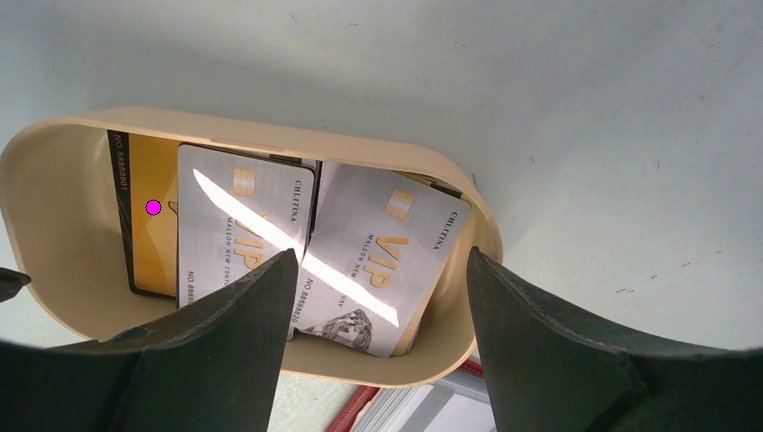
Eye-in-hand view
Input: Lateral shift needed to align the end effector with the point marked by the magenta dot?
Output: left 10.1 cm
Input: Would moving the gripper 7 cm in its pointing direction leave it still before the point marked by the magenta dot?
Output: no
